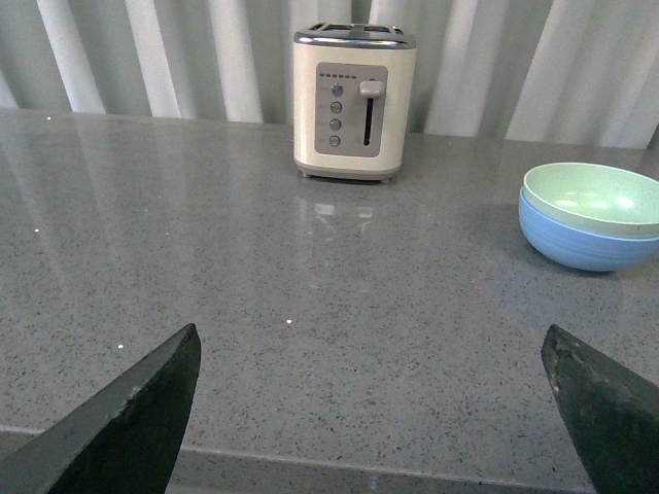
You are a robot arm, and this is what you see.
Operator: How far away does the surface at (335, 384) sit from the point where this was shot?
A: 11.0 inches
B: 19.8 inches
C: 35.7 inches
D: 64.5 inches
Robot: A
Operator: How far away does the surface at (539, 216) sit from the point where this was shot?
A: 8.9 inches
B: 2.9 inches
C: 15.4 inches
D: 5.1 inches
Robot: C
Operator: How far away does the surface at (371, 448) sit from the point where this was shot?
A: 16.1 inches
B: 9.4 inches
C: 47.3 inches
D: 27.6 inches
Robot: B
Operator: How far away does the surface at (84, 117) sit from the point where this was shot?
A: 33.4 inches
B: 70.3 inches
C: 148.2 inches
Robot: A
